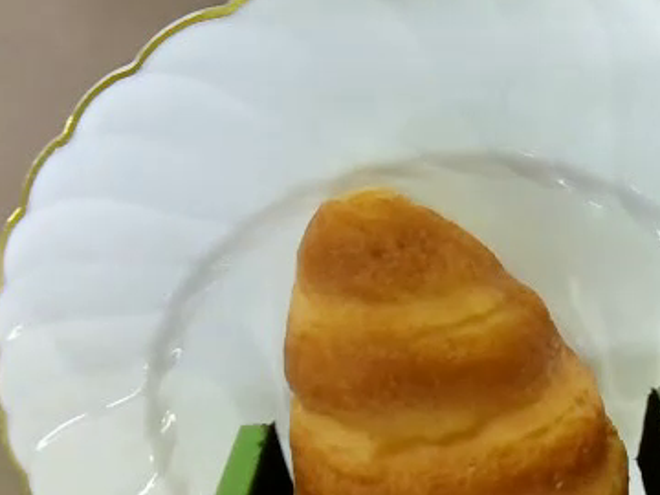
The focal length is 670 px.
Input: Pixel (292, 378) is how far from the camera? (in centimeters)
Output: 11.7
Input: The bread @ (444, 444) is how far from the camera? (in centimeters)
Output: 10.6
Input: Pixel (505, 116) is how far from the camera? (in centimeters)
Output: 11.3
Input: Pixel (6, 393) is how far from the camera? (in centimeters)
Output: 15.0
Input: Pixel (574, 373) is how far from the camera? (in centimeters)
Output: 11.6
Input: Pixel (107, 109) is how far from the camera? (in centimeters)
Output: 11.8
